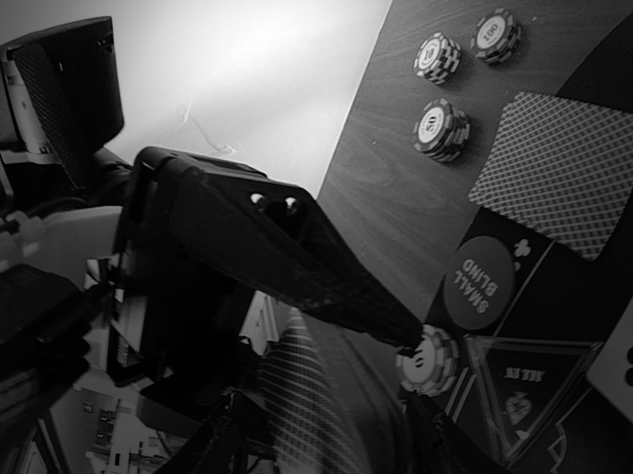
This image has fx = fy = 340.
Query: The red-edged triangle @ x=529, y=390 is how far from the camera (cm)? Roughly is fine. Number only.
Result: 11
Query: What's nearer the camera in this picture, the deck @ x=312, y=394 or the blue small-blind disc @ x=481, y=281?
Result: deck
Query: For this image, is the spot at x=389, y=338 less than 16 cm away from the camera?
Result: Yes.
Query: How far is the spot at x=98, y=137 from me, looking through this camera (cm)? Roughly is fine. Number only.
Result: 13
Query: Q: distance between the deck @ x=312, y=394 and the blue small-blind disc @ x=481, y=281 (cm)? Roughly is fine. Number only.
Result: 11
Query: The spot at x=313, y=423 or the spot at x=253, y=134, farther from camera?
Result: spot at x=253, y=134
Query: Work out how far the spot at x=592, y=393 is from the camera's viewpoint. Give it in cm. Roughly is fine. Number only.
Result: 9
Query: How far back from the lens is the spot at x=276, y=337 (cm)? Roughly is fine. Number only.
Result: 47
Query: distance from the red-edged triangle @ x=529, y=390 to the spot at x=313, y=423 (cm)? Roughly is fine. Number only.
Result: 9
